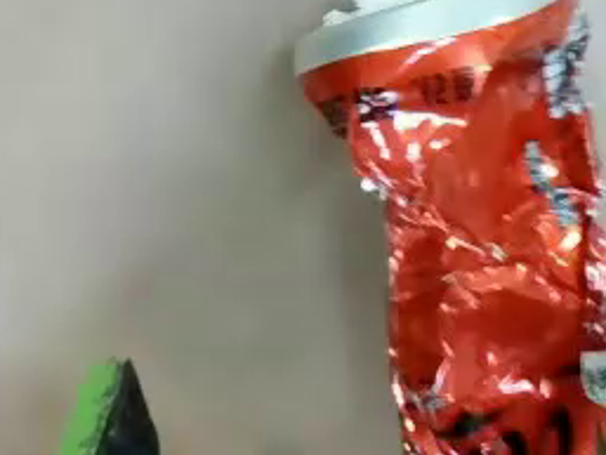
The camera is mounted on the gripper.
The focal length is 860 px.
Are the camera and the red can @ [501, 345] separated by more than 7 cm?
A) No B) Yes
B)
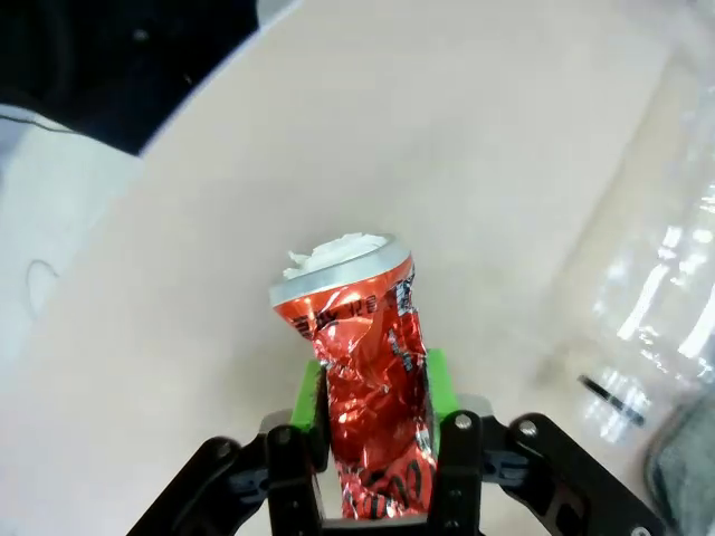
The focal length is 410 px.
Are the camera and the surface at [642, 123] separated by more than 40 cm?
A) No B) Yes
A)
